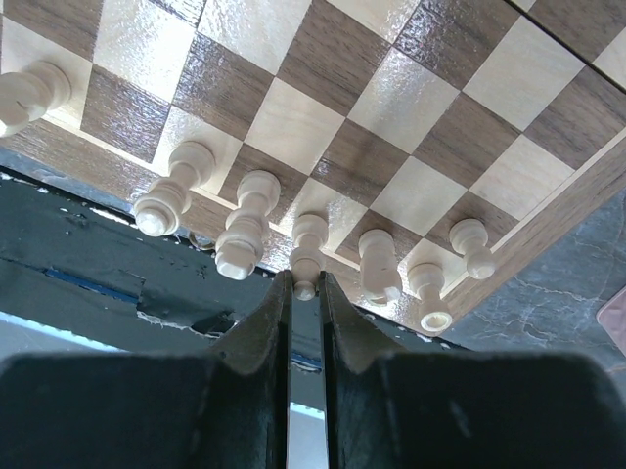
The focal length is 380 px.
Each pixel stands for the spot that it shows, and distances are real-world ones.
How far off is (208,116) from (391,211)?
0.285 ft

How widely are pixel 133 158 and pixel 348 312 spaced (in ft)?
0.386

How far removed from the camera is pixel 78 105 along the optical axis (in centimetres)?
15.0

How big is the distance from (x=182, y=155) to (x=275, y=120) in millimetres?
39

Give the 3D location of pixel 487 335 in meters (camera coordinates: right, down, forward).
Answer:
(0.118, 0.067, 0.253)

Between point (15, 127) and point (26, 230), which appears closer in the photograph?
point (15, 127)

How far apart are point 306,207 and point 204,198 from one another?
1.82 inches

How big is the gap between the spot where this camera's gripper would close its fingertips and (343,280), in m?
0.053

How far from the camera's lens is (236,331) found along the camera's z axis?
0.298 ft

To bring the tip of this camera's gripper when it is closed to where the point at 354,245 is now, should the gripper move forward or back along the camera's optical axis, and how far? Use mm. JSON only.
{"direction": "forward", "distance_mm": 35}

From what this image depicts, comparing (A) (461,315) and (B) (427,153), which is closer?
(B) (427,153)

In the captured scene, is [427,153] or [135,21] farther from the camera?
[427,153]

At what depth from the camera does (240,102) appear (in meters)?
0.146

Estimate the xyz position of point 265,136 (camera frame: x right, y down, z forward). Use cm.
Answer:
(-1.8, -4.0, 15.3)

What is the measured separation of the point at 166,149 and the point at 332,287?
9.2cm

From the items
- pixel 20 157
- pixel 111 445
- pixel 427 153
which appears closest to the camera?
pixel 111 445

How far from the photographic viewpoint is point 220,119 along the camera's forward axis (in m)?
0.150

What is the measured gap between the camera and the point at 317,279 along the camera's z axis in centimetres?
14.5

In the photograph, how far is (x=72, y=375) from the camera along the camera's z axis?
3.3 cm

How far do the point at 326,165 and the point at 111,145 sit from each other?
9.1cm

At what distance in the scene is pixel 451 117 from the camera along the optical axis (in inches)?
5.68

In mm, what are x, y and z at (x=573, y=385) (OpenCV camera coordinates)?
(23, 13, 33)

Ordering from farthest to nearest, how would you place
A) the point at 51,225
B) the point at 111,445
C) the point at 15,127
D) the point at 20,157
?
the point at 51,225
the point at 20,157
the point at 15,127
the point at 111,445

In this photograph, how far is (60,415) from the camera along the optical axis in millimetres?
31

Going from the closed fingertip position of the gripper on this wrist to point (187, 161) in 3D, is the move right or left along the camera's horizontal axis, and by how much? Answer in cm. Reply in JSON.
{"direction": "left", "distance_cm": 4.6}

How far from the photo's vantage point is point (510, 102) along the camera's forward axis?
0.140 m

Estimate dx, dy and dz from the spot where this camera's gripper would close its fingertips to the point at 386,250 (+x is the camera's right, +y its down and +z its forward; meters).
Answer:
(0.036, -0.011, 0.020)
